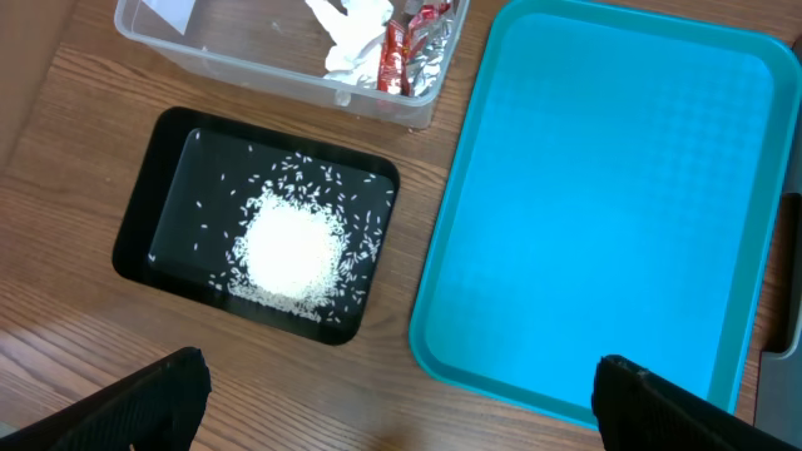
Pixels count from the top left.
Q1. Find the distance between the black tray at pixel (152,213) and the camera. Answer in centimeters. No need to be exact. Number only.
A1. 44

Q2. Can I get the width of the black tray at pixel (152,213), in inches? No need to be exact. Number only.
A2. 11

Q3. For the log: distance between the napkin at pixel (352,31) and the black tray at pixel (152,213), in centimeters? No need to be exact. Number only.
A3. 29

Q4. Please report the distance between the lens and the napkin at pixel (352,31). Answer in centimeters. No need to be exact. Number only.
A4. 41

